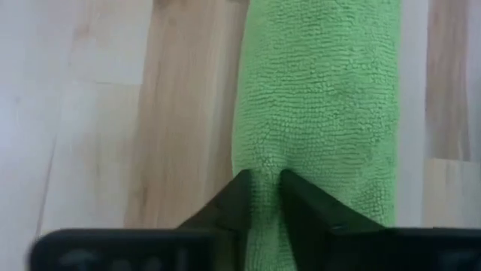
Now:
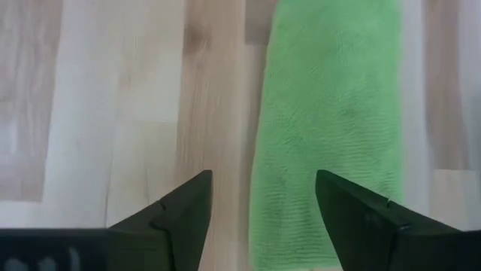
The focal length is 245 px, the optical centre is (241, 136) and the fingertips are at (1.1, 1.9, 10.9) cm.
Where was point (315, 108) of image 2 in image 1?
[300, 86]
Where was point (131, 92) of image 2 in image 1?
[89, 46]
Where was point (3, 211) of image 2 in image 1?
out of view
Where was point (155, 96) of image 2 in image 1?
[116, 54]
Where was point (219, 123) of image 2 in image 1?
[189, 92]
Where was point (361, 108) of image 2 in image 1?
[354, 88]
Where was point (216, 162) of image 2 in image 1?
[182, 138]
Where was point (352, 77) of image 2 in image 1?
[345, 50]
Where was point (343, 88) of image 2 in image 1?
[334, 63]
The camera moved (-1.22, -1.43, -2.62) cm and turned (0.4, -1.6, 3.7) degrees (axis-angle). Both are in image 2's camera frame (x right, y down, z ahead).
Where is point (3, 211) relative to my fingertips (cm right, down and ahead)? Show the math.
In image 1: out of view, so can't triangulate
Depth by eye ≈ 15.7 cm
Right of the camera ≈ -15.5 cm
Down from the camera ≈ 4.9 cm
Offset = (right, down, depth) - fingertips = (-15.5, 4.9, 15.7) - (1.1, 1.9, 10.9) = (-16.6, 3.0, 4.8) cm
Between the fingers? no
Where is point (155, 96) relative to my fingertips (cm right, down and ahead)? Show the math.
In image 1: (116, 54)
Lens distortion: small
Without the rotation = (116, 54) rotated by (-0.4, 1.6, -3.7) degrees = (120, 65)
Parallax in x = 120 - 155 = -35 px
Pixels from centre = 120 - 241 = -121 px
Depth = (focal length × move right - pixels from centre × move ahead) / parallax = (245 × (-1.22) - (-121) × (-2.62)) / (-35) = (-298.9 - 317.02) / (-35) = -615.92 / (-35) = 17.6 cm
Right of the camera = (x - centre x) × depth / focal length = (155 - 241) × 17.6 / 245 = -6.2 cm
Down from the camera = (y - centre y) × depth / focal length = (96 - 136) × 17.6 / 245 = -2.9 cm
Offset = (right, down, depth) - fingertips = (-6.2, -2.9, 17.6) - (1.1, 1.9, 10.9) = (-7.3, -4.8, 6.7) cm
Between the fingers? no
